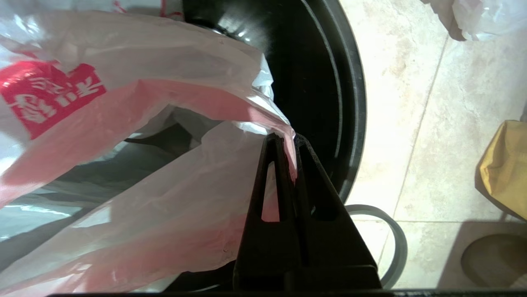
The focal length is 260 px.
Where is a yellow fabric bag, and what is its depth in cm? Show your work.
Location: (504, 161)
Endpoints: (503, 123), (503, 204)
Size in pixels = 204 - 123 = 81 px
Actual size: about 15.7 cm
Distance from the camera = focal length * actual size / size in pixels = 260 * 15.7 / 81 = 50.4 cm
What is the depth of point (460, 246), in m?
0.59
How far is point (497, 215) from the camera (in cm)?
58.4
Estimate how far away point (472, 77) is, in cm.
46.5
